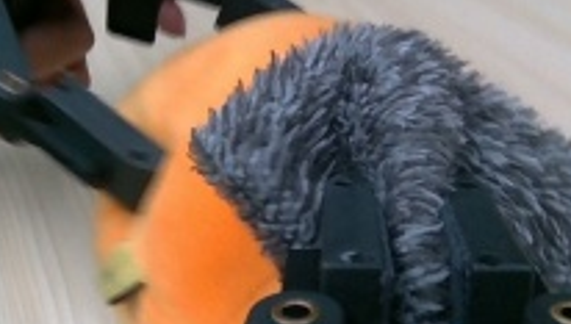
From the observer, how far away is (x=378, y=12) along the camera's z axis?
35.2cm

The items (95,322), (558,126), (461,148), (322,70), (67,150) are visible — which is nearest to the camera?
(461,148)

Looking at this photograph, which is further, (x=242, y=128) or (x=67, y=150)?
(x=67, y=150)

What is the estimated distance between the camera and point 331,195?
9.1 cm

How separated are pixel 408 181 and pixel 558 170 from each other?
0.025 m

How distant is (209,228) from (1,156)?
23.8 centimetres

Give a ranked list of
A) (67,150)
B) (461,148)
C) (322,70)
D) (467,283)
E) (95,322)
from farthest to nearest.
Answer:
(95,322), (67,150), (322,70), (461,148), (467,283)

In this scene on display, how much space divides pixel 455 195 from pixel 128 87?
286mm

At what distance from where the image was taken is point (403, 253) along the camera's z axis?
83 millimetres

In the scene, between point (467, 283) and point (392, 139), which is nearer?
point (467, 283)

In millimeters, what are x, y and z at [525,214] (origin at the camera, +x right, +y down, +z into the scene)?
(37, 8, 91)

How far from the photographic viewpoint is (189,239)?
0.420 ft

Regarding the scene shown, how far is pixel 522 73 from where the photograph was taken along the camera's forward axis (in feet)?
0.931

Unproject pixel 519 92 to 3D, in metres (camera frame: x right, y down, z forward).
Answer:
(0.110, -0.033, 0.274)

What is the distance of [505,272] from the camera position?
0.229 ft

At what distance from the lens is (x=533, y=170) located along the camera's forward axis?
9.2 cm

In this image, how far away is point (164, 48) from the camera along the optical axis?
0.371 metres

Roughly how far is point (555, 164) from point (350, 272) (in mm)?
42

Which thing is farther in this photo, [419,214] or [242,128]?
[242,128]

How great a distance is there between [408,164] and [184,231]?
0.057 metres

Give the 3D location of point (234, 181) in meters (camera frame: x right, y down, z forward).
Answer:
(-0.008, 0.003, 0.104)

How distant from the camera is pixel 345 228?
0.267ft
